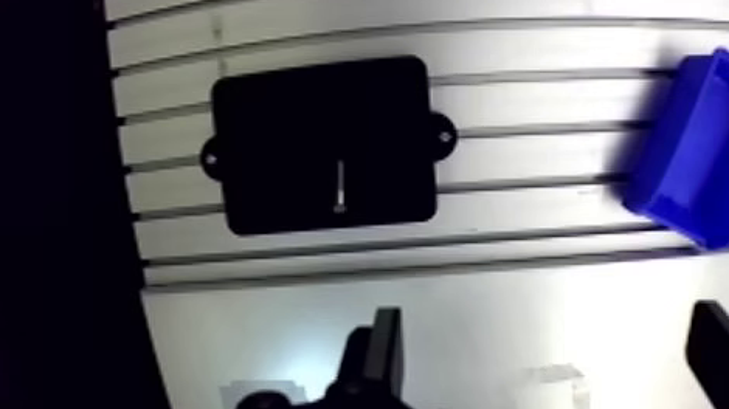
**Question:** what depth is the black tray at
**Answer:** Looks like 51.7 cm.

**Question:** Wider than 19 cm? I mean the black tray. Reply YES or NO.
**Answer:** NO.

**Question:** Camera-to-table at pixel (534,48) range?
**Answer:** I'd say 51.5 cm.

